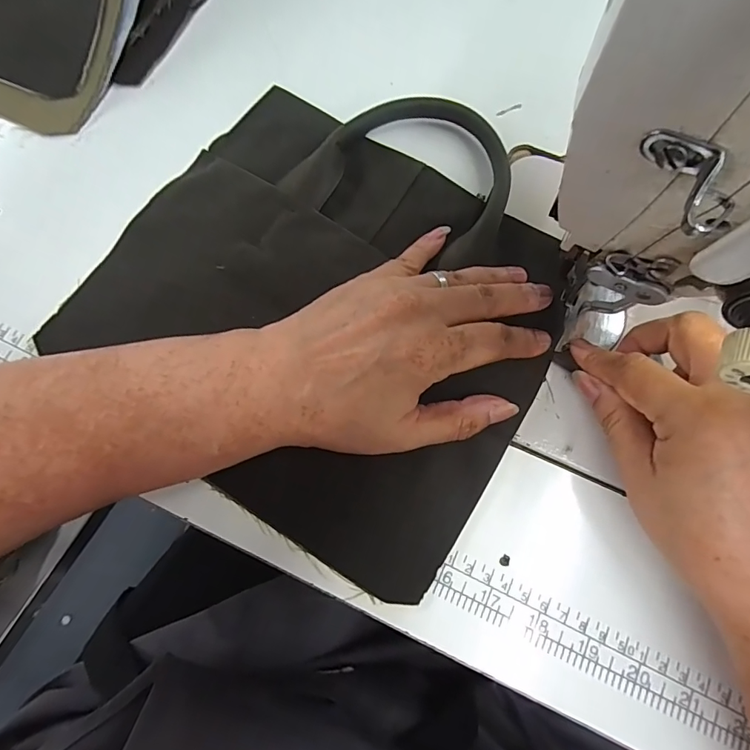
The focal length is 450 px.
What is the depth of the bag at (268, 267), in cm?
25.8
